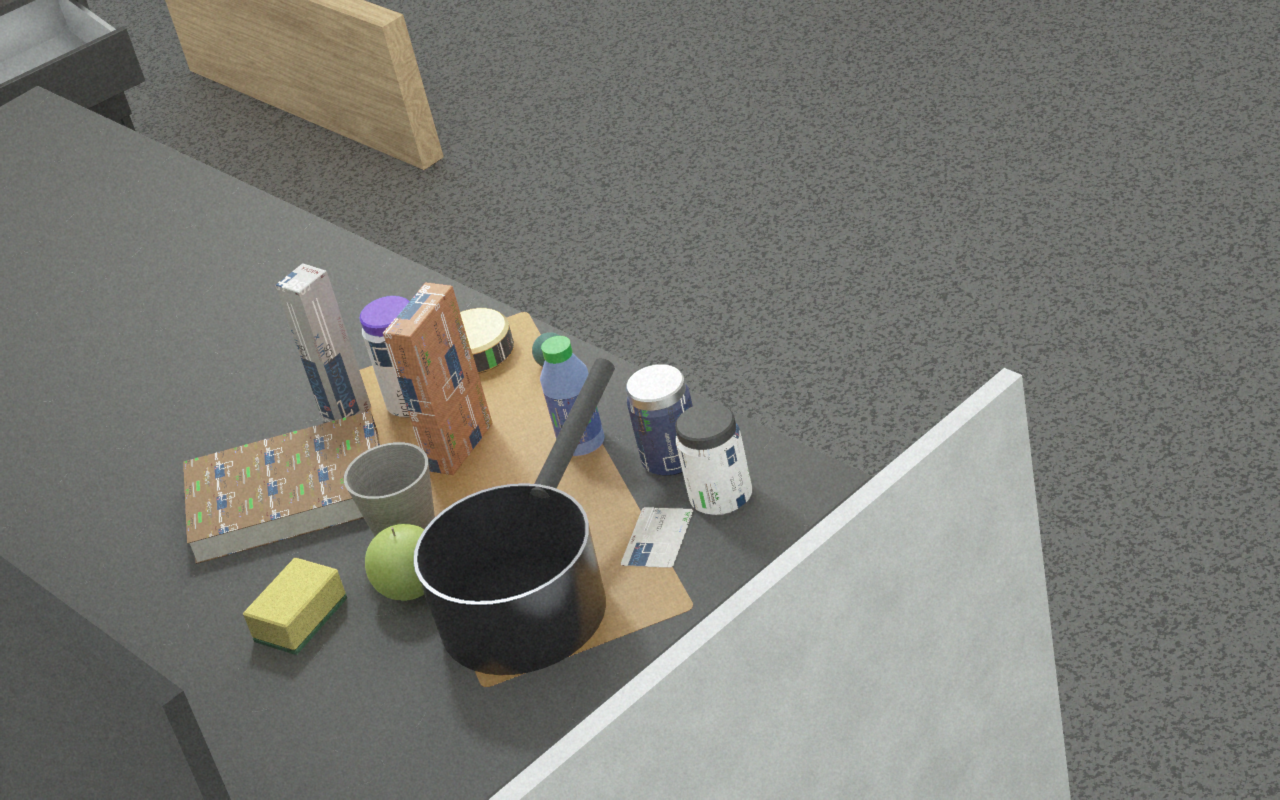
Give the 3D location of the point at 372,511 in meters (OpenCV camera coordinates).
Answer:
(-0.267, 0.111, 2.310)

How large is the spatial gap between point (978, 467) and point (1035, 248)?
165.0cm

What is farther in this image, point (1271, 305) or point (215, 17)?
point (215, 17)

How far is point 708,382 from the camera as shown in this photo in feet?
11.616

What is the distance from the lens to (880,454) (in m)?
3.327

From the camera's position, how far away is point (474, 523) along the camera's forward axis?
2268 millimetres

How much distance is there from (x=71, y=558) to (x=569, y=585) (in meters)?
0.619

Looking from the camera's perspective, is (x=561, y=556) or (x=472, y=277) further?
(x=472, y=277)

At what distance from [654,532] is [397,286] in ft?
1.977

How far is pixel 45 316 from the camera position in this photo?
2.849 m

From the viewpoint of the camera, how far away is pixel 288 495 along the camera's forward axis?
241.8cm

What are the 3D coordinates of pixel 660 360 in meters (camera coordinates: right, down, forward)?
(0.032, -0.062, 3.609)

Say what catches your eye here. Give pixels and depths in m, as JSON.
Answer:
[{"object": "jar", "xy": [713, 459], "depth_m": 2.257}, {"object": "box", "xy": [323, 343], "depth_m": 2.478}]

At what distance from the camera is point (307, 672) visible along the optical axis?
224.0 centimetres

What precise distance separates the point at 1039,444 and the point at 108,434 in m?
1.341

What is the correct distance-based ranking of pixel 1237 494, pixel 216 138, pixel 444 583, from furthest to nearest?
pixel 216 138 → pixel 1237 494 → pixel 444 583

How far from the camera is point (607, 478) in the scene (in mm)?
2386

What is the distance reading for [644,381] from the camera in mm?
2335
